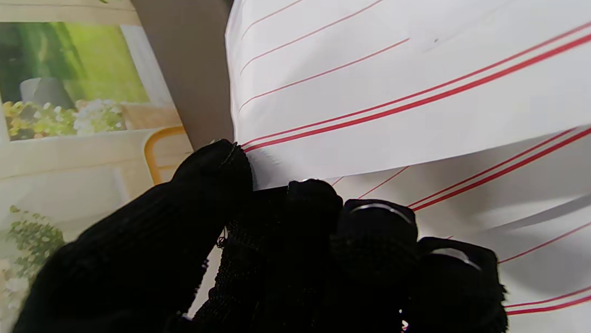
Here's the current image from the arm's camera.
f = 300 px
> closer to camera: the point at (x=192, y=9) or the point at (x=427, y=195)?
Between the point at (x=192, y=9) and the point at (x=427, y=195), the one that comes first in depth is the point at (x=427, y=195).
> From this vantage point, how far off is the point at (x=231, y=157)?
The camera is separated from the point at (x=231, y=157) by 91 millimeters.
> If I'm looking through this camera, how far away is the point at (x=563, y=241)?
The estimated depth of the point at (x=563, y=241) from the camera is 102 millimeters.
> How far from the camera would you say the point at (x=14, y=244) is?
From the lens, the point at (x=14, y=244) is about 282 millimeters away.
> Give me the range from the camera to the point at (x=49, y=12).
Measured from the camera, the point at (x=49, y=12) is 417 millimeters away.
